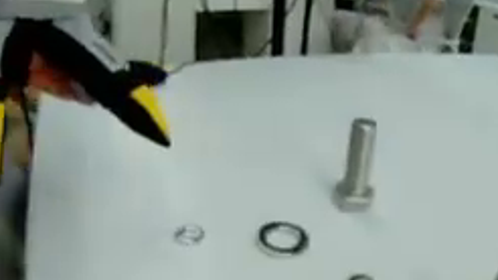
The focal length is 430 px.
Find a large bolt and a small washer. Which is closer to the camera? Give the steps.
Large bolt: pixel (353, 195), depth ≈ 31.3 cm
Small washer: pixel (280, 238), depth ≈ 28.2 cm
Comparison: 28.2 < 31.3
Closer to the camera: small washer
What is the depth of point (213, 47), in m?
2.13
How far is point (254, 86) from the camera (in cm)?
56.1
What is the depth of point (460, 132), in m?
0.47
